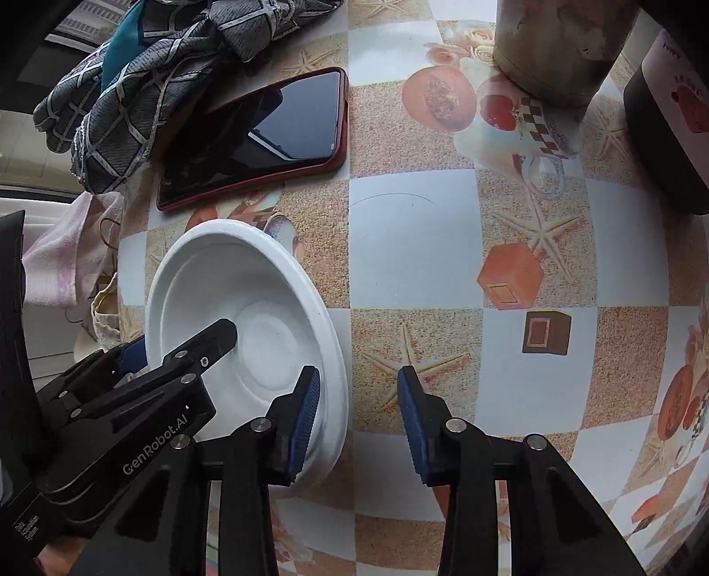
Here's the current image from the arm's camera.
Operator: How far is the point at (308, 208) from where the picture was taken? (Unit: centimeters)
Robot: 13.5
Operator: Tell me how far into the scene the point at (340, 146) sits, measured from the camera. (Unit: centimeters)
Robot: 12.2
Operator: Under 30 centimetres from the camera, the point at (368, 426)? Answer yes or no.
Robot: yes
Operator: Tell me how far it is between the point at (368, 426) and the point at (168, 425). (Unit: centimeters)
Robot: 9.6
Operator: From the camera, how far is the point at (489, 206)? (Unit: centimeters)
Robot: 10.9
